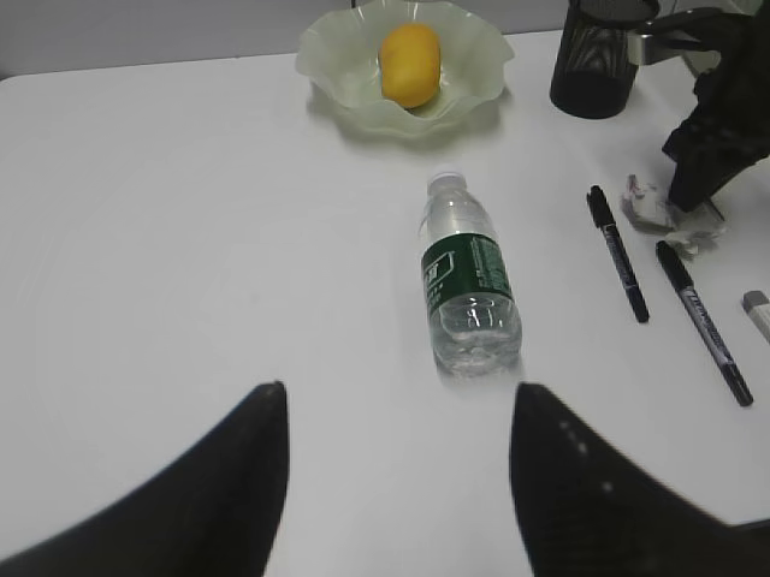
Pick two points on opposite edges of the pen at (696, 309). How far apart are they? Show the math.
True span ≈ 14.2 cm
Edge pixels: (660, 242), (747, 405)
Span in the image = √((747 − 660)² + (405 − 242)²) = 185 px
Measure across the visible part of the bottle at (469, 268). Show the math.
True span ≈ 5.5 cm
Edge pixels: (424, 279), (502, 261)
Span in the image = √((502 − 424)² + (279 − 261)²) = 80 px
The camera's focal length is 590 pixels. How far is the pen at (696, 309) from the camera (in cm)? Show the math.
Distance = focal length × true span / span in the image = 590 × 14.2 / 185 = 45.3 cm
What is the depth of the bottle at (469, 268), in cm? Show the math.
Distance = focal length × true span / span in the image = 590 × 5.5 / 80 = 40.6 cm
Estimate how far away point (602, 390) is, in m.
0.398
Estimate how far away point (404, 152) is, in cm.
56.6
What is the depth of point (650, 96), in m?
0.627
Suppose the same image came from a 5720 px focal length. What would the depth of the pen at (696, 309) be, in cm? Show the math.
Distance = focal length × true span / span in the image = 5720 × 14.2 / 185 = 439.0 cm
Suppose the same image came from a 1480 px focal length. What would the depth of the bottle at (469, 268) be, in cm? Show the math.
Distance = focal length × true span / span in the image = 1480 × 5.5 / 80 = 101.8 cm
